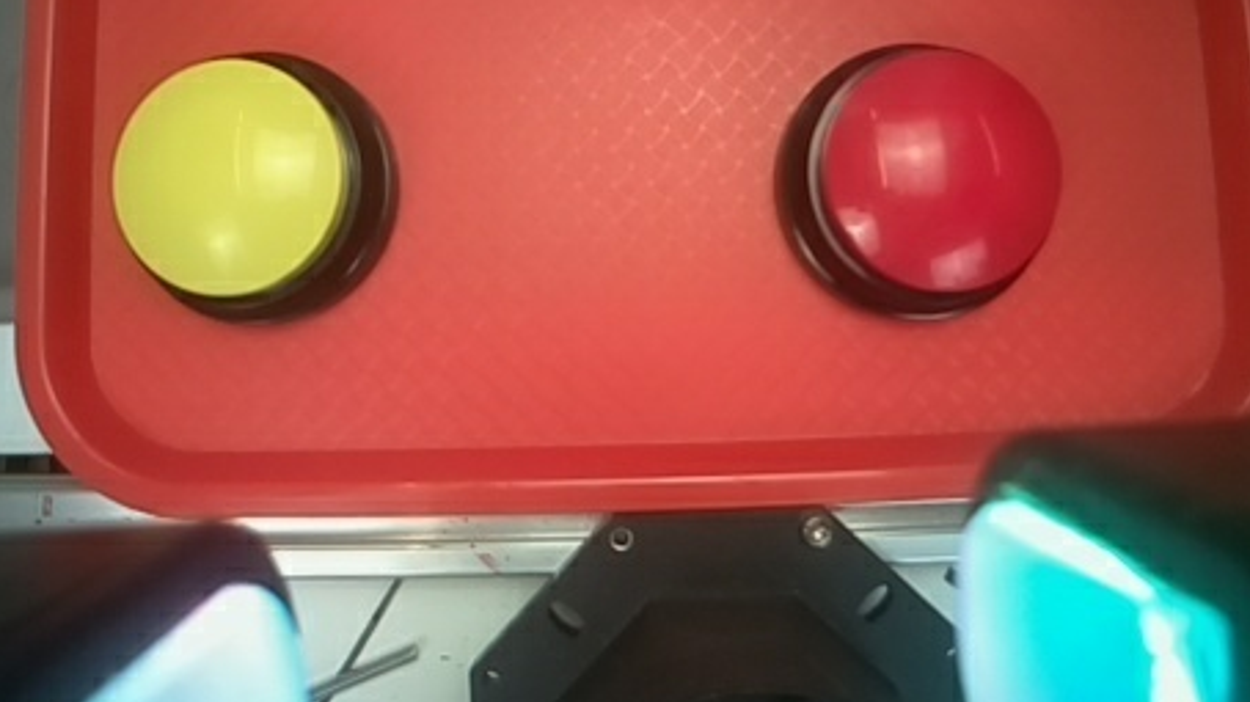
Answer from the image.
Viewed in portrait after a clockwise quarter-turn, does the red button @ <934, 172> lie toward the top or bottom?
A) top
B) bottom
B
If a robot asked for the rightmost of the red button @ <934, 172> and the yellow button @ <235, 180> picked the red button @ <934, 172>, did it make a mistake?
A) no
B) yes
A
Hit the yellow button @ <235, 180> from its right side, as seen in the image: would it move toward the picture's middle?
A) no
B) yes
A
